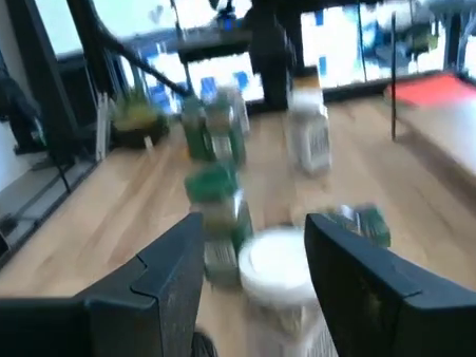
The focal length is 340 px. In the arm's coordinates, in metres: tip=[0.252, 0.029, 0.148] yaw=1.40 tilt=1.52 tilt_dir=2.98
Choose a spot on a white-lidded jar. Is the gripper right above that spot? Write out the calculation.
White-lidded jar: at (287, 331)
Where the gripper would land: below the picture
Gap right in the picture ≈ 0.006 m
Gap up in the picture ≈ 0.027 m
Picture right, in the arm's axes = (cos(yaw), sin(yaw)) = (cos(1.40), sin(1.40)) = (0.170, 0.985)
Picture up, in the arm's axes = (-sin(yaw), cos(yaw)) = (-0.985, 0.170)
Move = gap right × picture right + gap up × picture up = 0.006 × (0.170, 0.985) + 0.027 × (-0.985, 0.170) = (-0.026, 0.011) m
Target = tip + move = (0.252, 0.029) + (-0.026, 0.011) = (0.226, 0.040) m
Distance to move = √((-0.026)² + 0.011²) = 0.028 m
Lined up (within 0.02 m)? 0.028 ≥ 0.02, so no
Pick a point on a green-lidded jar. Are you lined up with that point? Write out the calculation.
Green-lidded jar: at (214, 192)
Where the gripper would land: below the picture
Gap right in the picture ≈ -0.029 m
Gap up in the picture ≈ 0.140 m
Picture right, in the arm's axes = (cos(yaw), sin(yaw)) = (cos(1.40), sin(1.40)) = (0.170, 0.985)
Picture up, in the arm's axes = (-sin(yaw), cos(yaw)) = (-0.985, 0.170)
Move = gap right × picture right + gap up × picture up = -0.029 × (0.170, 0.985) + 0.140 × (-0.985, 0.170) = (-0.143, -0.005) m
Target = tip + move = (0.252, 0.029) + (-0.143, -0.005) = (0.109, 0.024) m
Distance to move = √((-0.143)² + (-0.005)²) = 0.143 m
Lined up (within 0.02 m)? 0.143 ≥ 0.02, so no
